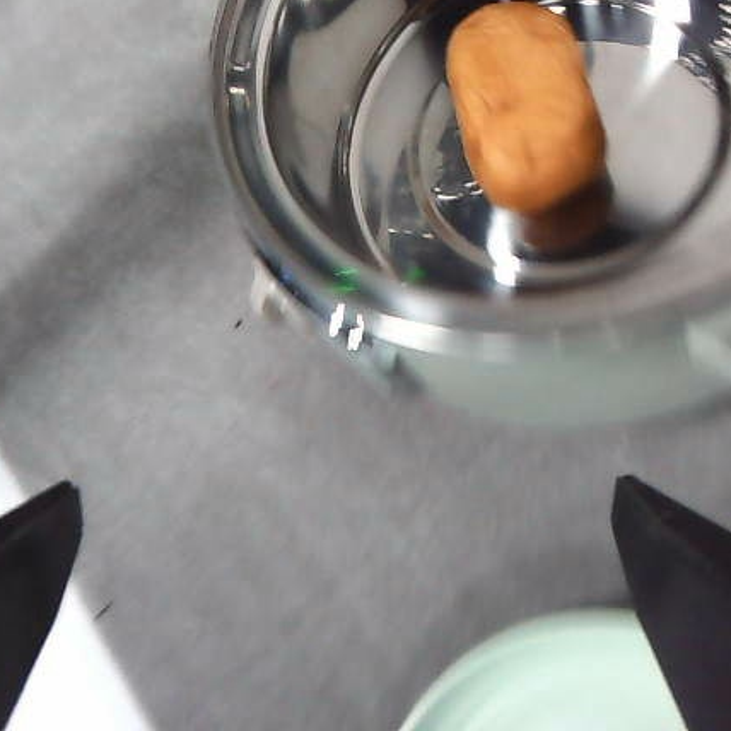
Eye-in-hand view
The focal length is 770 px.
How far back from the lens is the potato @ 526,105?
a) 280 mm
b) 137 mm
c) 67 mm
a)

Would the potato @ 526,105 make it through a 20 mm-wide passage?
a) Yes
b) No
b)

